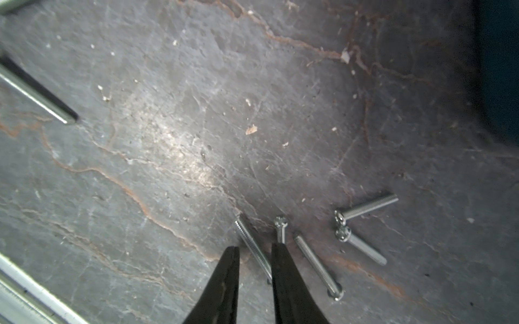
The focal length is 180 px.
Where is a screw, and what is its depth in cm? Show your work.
Location: (336, 293)
Edge pixels: (294, 237), (341, 298)
Size in pixels = √((341 - 294)² + (298 - 237)²) = 77 px
Real size ≈ 4.8 cm
Depth = focal length × real size / size in pixels = 180 × 4.8 / 77 = 11.2 cm
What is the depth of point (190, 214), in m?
0.105
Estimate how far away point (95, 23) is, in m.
0.085
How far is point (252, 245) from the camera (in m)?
0.107
